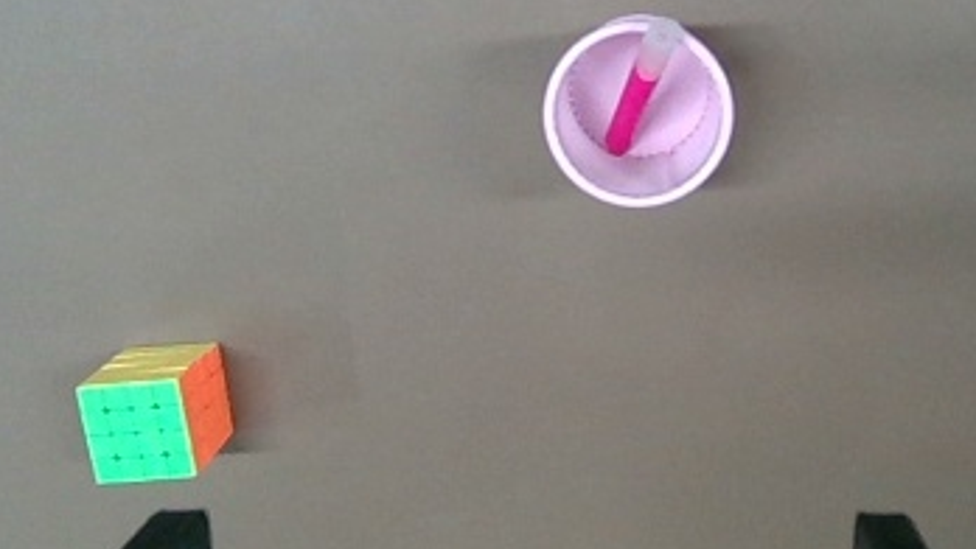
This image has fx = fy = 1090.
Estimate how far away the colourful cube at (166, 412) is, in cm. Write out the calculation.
Real span ≈ 8.3 cm
Edge pixels: (82, 424), (232, 404)
Span in the image = √((232 − 82)² + (424 − 404)²) = 151 px
Distance from the camera = focal length × real span ÷ span in the image = 1090 × 8.3 ÷ 151 = 59.9 cm
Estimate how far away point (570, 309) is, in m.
0.64
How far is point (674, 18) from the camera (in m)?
0.61
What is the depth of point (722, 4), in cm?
60.6
